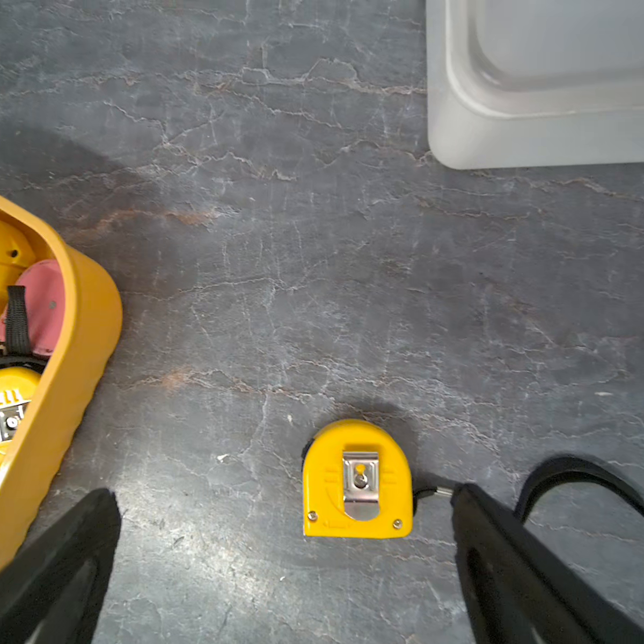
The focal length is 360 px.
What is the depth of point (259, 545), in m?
0.216
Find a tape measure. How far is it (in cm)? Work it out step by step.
Pixel: (358, 502)
Endpoints: (303, 479), (411, 479)
Apparent size = 411 - 303 = 108 px
Actual size ~ 5.7 cm
Distance from the camera = focal length * actual size / apparent size = 360 * 5.7 / 108 = 19.0 cm
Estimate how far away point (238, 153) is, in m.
0.245
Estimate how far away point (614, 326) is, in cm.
20.4
